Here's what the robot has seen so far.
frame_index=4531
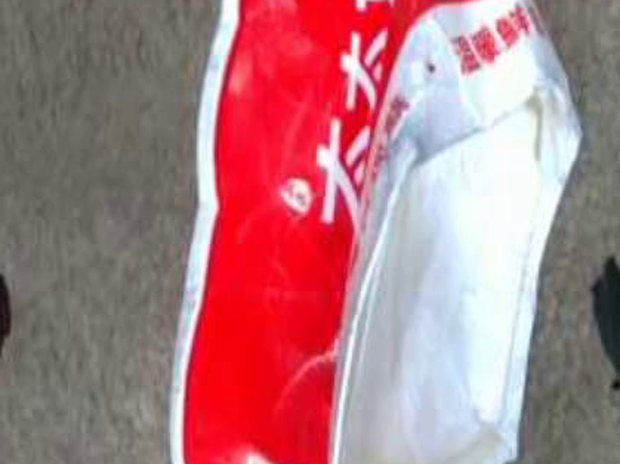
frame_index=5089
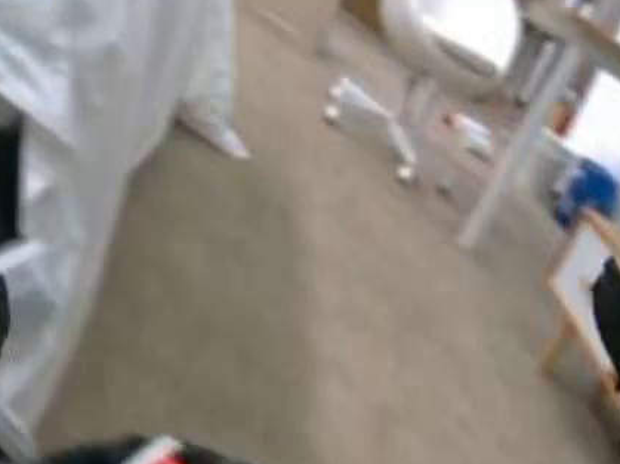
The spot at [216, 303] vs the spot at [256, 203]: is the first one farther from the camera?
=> No
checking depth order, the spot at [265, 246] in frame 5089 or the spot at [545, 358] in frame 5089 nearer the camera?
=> The spot at [265, 246] in frame 5089
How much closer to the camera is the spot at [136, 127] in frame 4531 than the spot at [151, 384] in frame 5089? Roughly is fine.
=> 899 mm
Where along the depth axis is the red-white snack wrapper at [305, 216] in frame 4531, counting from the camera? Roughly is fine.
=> Roughly 211 mm
